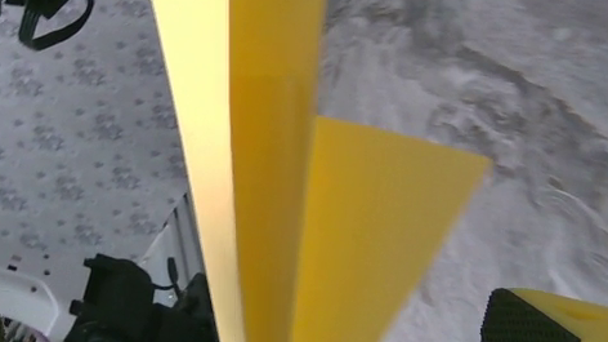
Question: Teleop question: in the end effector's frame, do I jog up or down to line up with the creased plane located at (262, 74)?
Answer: up

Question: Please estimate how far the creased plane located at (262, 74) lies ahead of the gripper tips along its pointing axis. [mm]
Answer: 17 mm

